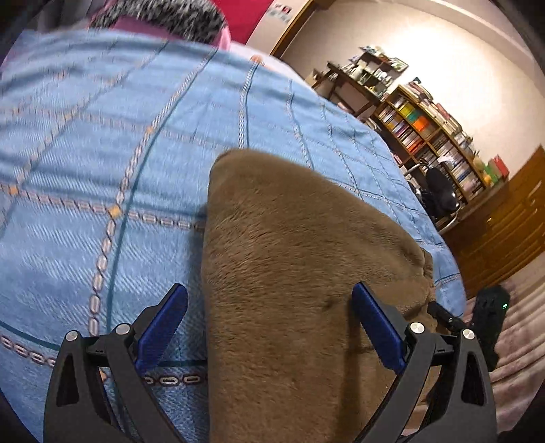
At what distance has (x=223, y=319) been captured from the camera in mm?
96

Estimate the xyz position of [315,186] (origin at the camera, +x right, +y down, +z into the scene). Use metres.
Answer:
(0.033, -0.028, 0.147)

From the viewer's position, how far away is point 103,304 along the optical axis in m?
0.100

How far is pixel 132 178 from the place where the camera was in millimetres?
164

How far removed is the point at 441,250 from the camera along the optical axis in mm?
504

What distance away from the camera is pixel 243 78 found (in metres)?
0.435

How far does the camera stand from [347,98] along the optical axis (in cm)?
277.1

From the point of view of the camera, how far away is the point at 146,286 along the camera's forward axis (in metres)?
0.125

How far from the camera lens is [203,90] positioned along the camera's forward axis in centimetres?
33.0

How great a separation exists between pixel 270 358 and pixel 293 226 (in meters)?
0.076

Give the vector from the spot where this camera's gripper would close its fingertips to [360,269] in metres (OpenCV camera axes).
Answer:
(0.062, -0.005, 0.000)

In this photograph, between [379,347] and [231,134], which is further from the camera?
[231,134]

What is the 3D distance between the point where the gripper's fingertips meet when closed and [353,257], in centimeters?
5.8

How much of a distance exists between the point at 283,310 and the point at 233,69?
578 millimetres

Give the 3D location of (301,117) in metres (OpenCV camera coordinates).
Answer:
(0.079, -0.274, 0.481)

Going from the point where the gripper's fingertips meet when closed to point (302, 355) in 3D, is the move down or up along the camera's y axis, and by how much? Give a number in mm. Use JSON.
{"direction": "down", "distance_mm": 32}

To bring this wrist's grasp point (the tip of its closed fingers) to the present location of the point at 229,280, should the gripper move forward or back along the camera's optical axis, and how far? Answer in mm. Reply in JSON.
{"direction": "back", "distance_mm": 24}

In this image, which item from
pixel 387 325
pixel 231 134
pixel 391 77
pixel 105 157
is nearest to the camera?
pixel 387 325

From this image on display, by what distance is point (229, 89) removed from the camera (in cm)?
38.3

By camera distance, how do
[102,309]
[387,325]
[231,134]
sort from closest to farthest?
[387,325]
[102,309]
[231,134]

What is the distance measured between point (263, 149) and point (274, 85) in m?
0.337

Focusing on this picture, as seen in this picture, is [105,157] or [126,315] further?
[105,157]

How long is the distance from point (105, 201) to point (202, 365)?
0.492ft

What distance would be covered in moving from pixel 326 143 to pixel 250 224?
1.383 feet

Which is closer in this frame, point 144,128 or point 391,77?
point 144,128

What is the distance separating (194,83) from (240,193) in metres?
0.351

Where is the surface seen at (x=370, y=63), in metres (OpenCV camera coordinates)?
(1.600, -2.572, 2.315)
